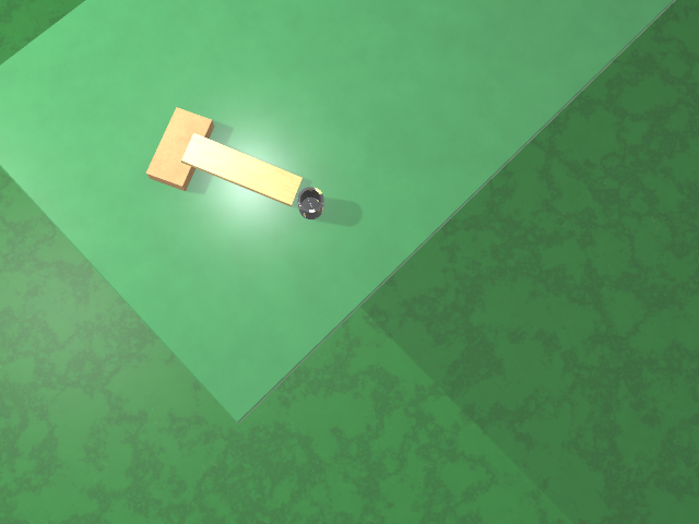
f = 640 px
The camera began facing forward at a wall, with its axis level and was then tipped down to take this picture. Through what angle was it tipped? 77 degrees.
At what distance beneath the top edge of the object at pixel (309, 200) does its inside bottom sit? 4 centimeters.
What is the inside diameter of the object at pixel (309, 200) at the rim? 3 centimeters.
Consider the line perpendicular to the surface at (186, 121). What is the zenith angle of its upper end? 0 degrees.
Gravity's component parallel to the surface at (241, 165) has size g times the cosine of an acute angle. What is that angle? 81 degrees.
